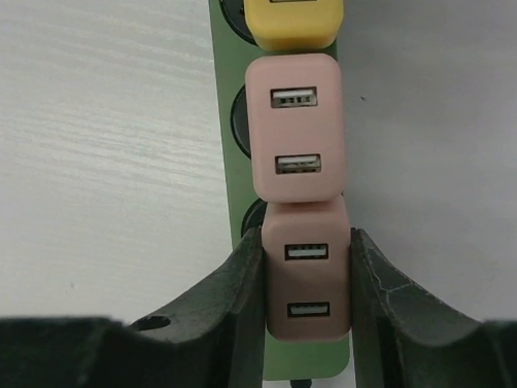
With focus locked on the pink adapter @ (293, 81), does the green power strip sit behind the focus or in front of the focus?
Behind the focus.
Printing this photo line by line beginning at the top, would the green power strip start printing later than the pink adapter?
Yes.
